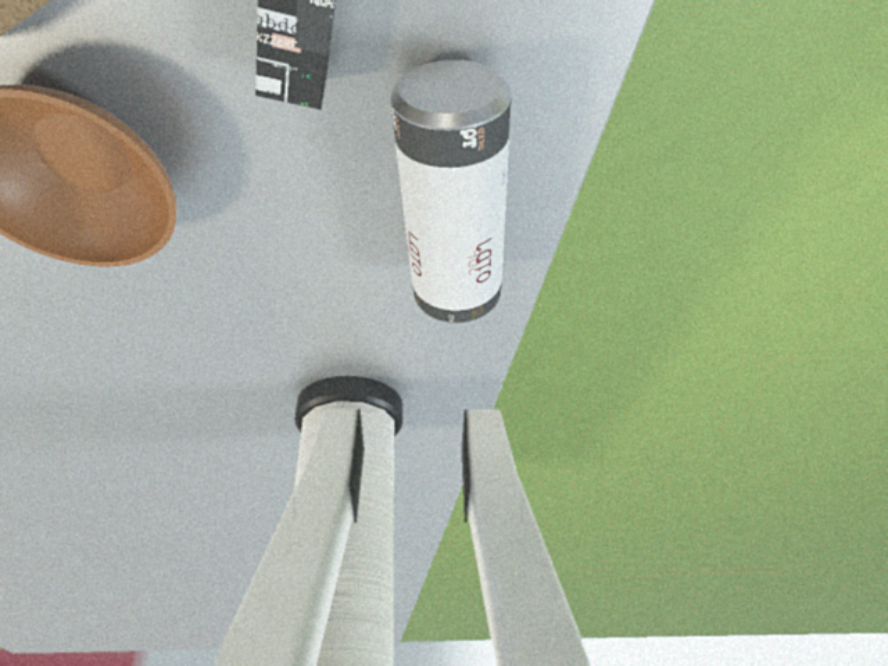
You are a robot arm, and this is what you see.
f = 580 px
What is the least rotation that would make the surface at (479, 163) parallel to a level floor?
25 degrees
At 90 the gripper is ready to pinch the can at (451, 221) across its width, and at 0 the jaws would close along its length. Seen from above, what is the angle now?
86 degrees
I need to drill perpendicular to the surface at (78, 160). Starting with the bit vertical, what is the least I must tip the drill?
0 degrees
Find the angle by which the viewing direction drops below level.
39 degrees
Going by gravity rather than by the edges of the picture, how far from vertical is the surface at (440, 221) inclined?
73 degrees
